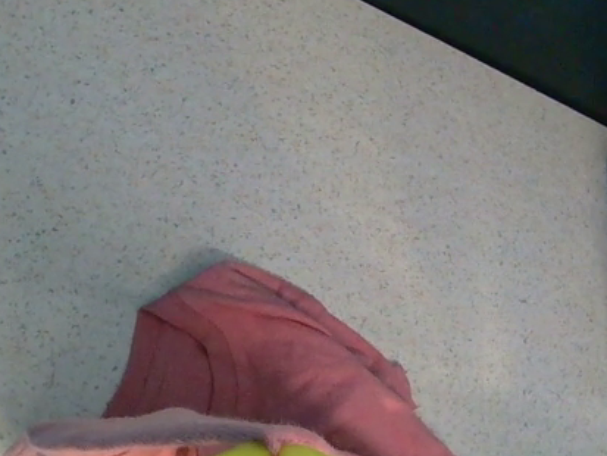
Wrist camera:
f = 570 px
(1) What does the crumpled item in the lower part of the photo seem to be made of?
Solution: It seems to be made of soft fabric.
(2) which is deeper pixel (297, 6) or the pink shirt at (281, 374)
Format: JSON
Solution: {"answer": "pixel (297, 6)"}
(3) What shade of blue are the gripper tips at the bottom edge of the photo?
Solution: The gripper tips aren't blue; they are lime green.
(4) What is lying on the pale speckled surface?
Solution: A crumpled pinkish-red piece of clothing is lying on the speckled surface.
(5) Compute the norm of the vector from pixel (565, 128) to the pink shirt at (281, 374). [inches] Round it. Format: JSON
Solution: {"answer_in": 20}
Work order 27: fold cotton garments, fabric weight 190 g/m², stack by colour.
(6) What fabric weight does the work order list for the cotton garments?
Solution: 190 g/m²
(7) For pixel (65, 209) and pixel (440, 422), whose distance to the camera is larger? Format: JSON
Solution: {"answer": "pixel (440, 422)"}
